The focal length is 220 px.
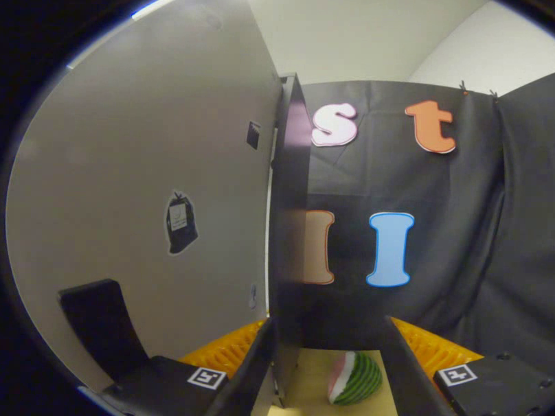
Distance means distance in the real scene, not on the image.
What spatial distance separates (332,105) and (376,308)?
872mm

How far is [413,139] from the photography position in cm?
61.4

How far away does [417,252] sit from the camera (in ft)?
1.968

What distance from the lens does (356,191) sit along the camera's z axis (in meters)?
0.700

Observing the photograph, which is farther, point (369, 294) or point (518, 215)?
point (369, 294)

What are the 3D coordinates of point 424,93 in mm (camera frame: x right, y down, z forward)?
(486, -511, 594)

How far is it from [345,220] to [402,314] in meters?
0.430

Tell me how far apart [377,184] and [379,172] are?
0.046 metres

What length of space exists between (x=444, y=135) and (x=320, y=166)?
1.483 ft

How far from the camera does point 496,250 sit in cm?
44.4

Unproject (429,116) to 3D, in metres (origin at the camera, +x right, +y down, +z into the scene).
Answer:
(0.484, -0.386, 0.582)

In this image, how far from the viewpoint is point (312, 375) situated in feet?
1.747

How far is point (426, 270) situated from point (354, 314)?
314 mm

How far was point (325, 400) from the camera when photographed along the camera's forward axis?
1.300ft

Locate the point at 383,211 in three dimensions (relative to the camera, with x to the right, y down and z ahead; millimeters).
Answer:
(333, 6, 656)

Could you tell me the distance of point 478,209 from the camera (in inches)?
19.00

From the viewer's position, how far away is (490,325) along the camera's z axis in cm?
37.7

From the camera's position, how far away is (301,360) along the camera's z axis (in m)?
0.620

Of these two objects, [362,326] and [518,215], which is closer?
[518,215]

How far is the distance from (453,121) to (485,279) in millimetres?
641

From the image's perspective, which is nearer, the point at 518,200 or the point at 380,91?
the point at 518,200
